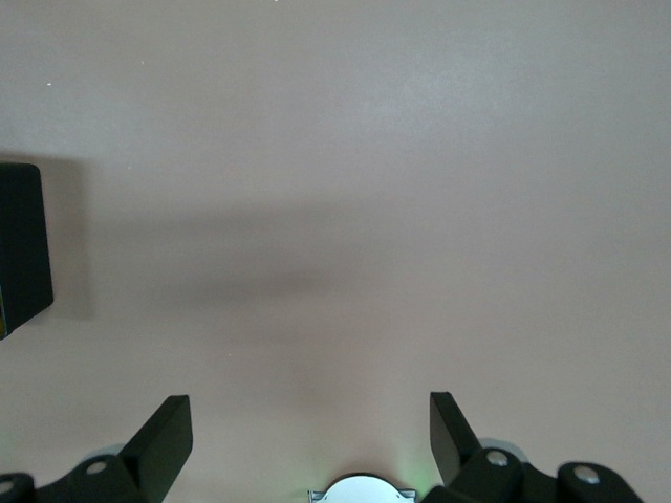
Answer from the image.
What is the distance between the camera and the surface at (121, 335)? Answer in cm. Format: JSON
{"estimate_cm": 65.7}

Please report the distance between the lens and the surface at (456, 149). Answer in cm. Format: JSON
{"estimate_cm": 55.1}

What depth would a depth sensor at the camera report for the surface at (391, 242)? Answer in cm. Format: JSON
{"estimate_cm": 59.1}

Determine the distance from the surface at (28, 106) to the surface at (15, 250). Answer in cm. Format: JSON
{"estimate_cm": 20.5}

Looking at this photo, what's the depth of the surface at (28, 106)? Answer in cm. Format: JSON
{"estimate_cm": 56.6}

